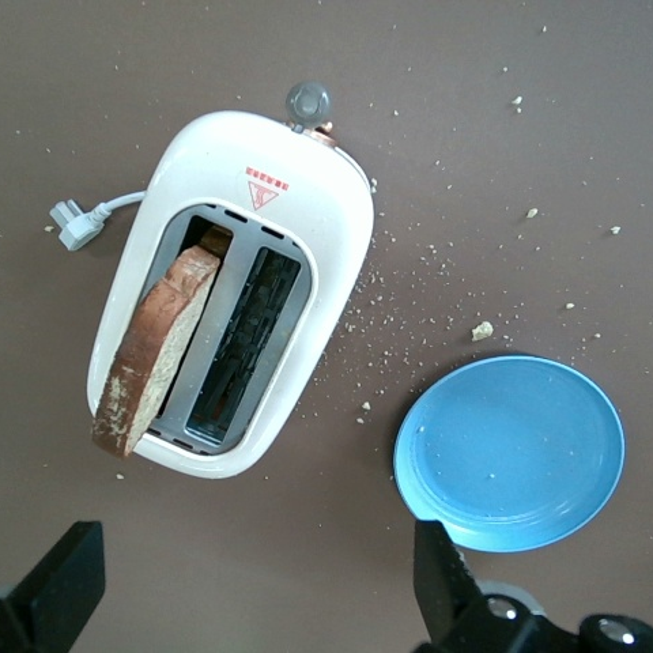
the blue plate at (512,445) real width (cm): 19.7
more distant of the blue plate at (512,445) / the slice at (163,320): blue plate
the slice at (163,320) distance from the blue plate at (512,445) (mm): 369
